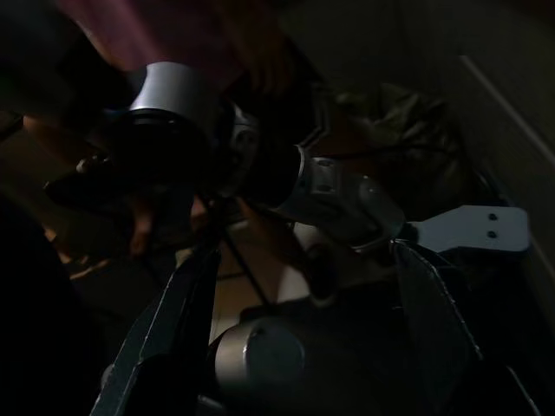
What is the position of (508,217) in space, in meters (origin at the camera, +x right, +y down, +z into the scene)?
(0.180, 0.012, 0.273)

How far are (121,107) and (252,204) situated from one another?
122mm

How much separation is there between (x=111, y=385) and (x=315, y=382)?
29.0 cm

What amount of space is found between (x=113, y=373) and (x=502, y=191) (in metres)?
0.842

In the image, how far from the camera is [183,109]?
0.701 feet

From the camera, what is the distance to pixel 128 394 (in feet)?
0.200

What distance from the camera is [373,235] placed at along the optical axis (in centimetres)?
31.7

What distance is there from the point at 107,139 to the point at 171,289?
0.174 metres

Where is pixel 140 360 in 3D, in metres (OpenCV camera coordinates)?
(-0.026, 0.030, 0.066)

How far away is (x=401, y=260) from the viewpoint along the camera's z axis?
106mm

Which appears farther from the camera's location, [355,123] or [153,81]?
[355,123]

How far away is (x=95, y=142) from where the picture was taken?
0.754 feet

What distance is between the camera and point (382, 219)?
1.012 ft

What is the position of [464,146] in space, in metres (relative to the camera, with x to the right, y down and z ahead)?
(0.493, -0.149, 0.924)

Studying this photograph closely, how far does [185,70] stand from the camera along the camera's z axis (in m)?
0.228

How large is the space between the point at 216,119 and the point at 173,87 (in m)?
0.033

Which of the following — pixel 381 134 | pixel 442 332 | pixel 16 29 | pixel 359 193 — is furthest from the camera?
pixel 381 134

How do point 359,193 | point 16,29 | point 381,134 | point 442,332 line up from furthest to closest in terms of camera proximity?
point 381,134 → point 359,193 → point 16,29 → point 442,332

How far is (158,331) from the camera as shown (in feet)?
0.233

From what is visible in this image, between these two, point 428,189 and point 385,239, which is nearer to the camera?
point 385,239

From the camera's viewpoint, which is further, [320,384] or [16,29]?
[320,384]

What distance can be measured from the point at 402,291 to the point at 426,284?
0.019m

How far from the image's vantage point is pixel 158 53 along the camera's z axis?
0.535 m
